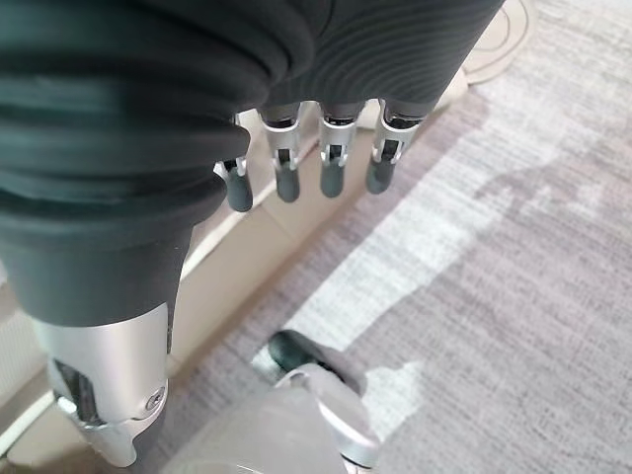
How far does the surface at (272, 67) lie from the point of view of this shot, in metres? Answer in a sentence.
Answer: The surface at (272, 67) has a depth from the camera of 0.073 metres.
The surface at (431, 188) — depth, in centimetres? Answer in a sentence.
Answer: The surface at (431, 188) appears at a camera distance of 71.0 centimetres.
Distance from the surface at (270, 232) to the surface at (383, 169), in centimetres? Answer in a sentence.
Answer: The vector from the surface at (383, 169) to the surface at (270, 232) has a length of 25.0 centimetres.
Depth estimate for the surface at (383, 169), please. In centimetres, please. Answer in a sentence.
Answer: The range from the camera to the surface at (383, 169) is 17.8 centimetres.
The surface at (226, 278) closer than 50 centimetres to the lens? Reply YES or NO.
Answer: YES
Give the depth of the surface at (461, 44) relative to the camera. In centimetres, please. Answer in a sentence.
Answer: The distance between the lens and the surface at (461, 44) is 9.5 centimetres.
